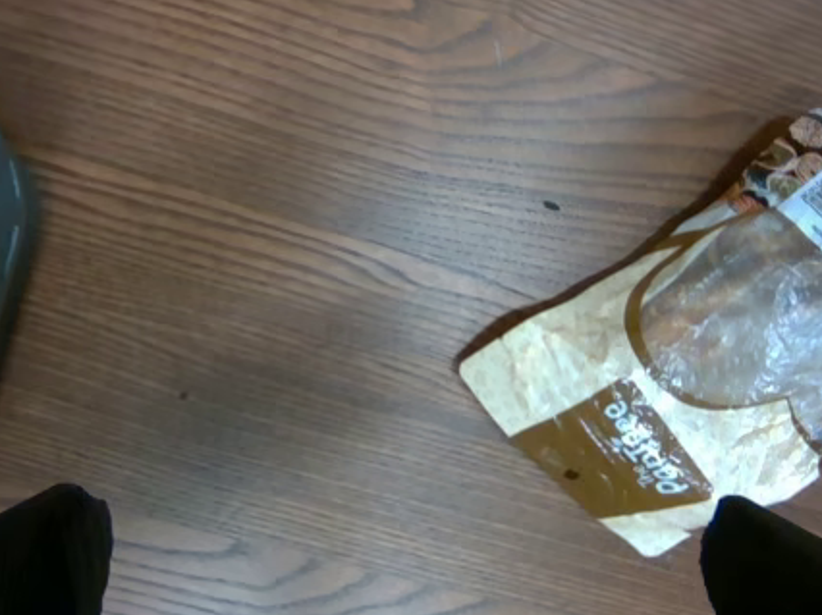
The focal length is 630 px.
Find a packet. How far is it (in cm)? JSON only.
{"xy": [693, 384], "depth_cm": 27.9}
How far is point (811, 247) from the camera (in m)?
0.284
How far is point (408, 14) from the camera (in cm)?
30.3
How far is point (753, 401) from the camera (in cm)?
28.0
